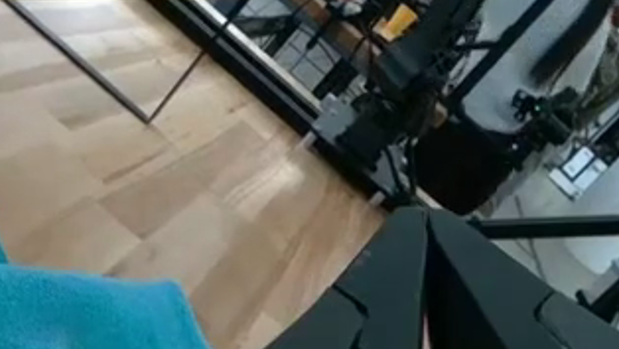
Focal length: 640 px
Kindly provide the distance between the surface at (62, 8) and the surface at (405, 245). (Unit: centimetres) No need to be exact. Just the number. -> 59
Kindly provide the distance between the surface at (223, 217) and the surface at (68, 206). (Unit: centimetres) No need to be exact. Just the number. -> 14
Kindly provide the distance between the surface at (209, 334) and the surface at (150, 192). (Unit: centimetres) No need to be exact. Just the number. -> 12
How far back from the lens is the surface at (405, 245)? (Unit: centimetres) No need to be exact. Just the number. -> 9
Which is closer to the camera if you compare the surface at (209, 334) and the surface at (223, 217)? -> surface at (209, 334)
